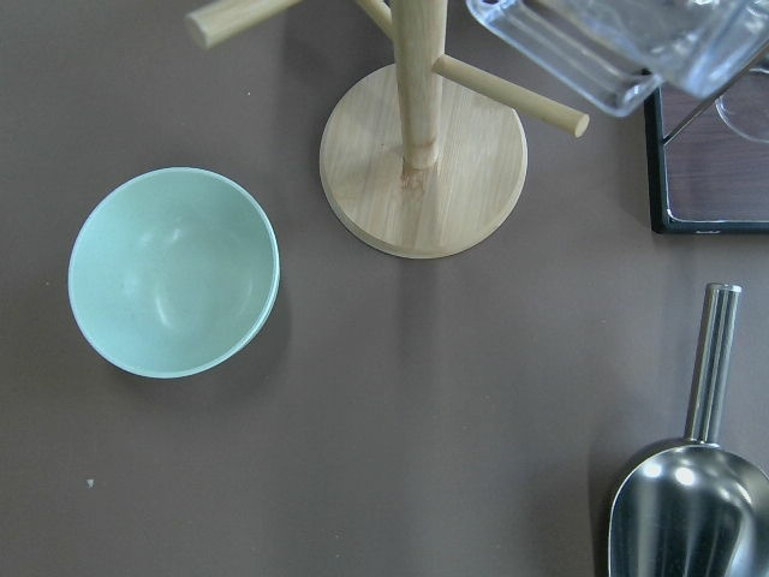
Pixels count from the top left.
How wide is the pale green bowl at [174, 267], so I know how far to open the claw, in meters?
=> Approximately 0.135 m.
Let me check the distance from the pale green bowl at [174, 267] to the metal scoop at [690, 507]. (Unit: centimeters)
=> 37.0 cm
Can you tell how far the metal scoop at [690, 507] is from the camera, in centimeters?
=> About 33.6 cm.
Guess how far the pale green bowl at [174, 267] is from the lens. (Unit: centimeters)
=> Looks like 39.3 cm.
